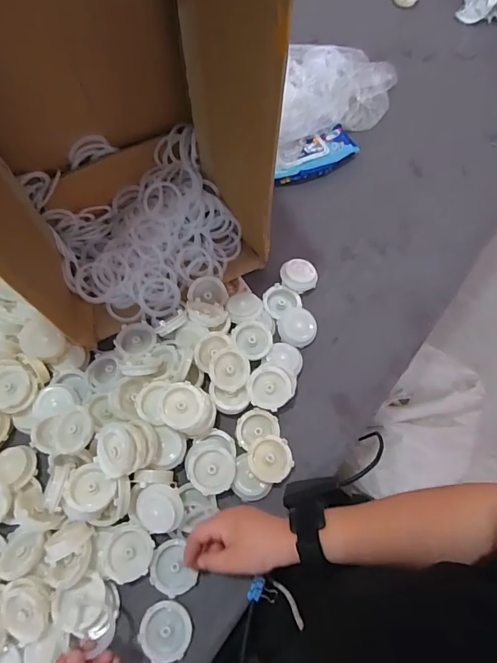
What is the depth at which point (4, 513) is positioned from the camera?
0.51 m

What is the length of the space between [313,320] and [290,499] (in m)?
0.26

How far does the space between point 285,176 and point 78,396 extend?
499 mm

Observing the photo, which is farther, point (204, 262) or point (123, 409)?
point (204, 262)

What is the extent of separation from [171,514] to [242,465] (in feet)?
0.37

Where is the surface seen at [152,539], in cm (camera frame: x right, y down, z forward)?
(-11.9, 25.6, 51.2)

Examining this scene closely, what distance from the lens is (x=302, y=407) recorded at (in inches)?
23.67

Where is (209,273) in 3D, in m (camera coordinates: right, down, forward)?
(-0.062, -0.092, 0.644)

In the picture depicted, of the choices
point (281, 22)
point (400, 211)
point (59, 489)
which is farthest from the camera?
point (400, 211)

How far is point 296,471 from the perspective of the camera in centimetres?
57.2

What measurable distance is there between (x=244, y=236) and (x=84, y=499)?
1.423ft

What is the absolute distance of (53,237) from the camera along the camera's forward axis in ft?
1.87

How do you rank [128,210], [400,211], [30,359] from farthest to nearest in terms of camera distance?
[400,211], [128,210], [30,359]

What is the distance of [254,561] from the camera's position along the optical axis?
1.324 ft

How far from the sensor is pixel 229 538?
0.42 metres

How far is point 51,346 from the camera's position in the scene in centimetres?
56.1

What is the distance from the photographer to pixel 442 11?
0.93 meters

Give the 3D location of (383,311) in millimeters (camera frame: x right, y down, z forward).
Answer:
(211, -31, 645)

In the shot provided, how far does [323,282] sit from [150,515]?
0.43 m

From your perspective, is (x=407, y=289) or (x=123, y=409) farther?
(x=407, y=289)

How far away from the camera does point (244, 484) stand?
1.802 feet

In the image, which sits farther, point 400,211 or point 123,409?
point 400,211

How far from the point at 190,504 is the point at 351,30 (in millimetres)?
1019
